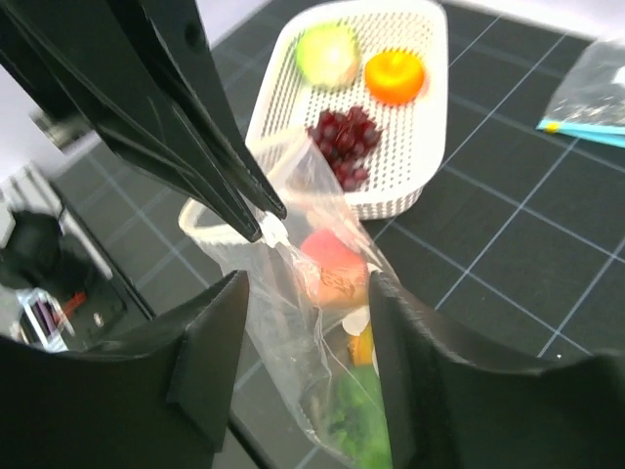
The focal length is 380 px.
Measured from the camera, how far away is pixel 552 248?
1.382ft

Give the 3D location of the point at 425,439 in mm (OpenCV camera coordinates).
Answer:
(23, 42, 78)

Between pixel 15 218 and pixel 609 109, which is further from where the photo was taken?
pixel 609 109

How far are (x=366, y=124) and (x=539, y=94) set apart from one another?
252 millimetres

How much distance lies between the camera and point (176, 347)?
0.075m

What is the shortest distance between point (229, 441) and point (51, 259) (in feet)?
1.003

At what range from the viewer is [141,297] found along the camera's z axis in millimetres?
517

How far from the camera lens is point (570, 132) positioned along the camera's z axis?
479mm

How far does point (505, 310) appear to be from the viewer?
403 millimetres

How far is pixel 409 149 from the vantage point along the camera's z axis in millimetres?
524

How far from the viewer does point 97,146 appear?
0.696 m

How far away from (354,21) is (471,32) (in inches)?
7.60

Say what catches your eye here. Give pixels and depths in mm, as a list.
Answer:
- white basket [415,147]: 522 mm

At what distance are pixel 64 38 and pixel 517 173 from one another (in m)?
0.490

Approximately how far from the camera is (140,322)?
1.623 ft

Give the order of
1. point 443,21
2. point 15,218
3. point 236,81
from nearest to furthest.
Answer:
1. point 15,218
2. point 443,21
3. point 236,81

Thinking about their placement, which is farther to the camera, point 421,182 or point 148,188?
point 148,188

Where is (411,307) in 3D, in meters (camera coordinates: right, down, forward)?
(0.027, 0.020, 0.107)
